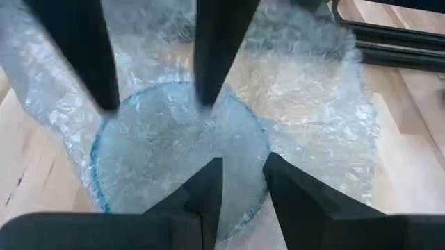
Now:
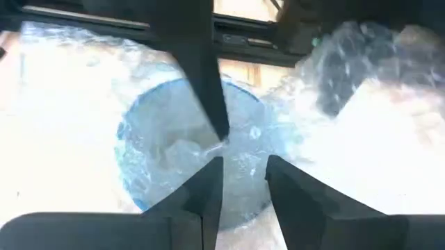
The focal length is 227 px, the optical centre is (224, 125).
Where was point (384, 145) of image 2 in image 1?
[381, 132]
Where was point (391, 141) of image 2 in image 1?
[389, 127]
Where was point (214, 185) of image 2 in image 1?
on the gripper
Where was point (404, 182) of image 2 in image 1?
[400, 167]
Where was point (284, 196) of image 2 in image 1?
on the gripper
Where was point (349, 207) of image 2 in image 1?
on the gripper
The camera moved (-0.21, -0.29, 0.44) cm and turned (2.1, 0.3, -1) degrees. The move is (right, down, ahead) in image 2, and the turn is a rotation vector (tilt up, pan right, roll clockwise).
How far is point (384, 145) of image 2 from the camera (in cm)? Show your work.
Match in image 1: (381, 132)
Lens distortion: small
With the camera's turn undone = (381, 132) rotated by (-2.1, -0.3, 1) degrees = (379, 143)
Parallax in x = 379 - 384 = -5 px, too small to triangulate
Estimated depth ≈ 27.0 cm
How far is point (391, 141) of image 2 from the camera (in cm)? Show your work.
Match in image 1: (389, 127)
Lens distortion: small
With the camera's turn undone = (389, 127) rotated by (-2.1, -0.3, 1) degrees = (387, 138)
Parallax in x = 387 - 391 = -4 px, too small to triangulate
Estimated depth ≈ 27.6 cm
